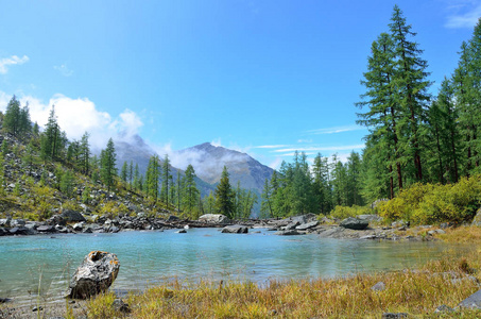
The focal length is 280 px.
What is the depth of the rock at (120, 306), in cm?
552.7
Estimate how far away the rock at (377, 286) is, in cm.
630.9
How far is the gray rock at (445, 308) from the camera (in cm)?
419.1
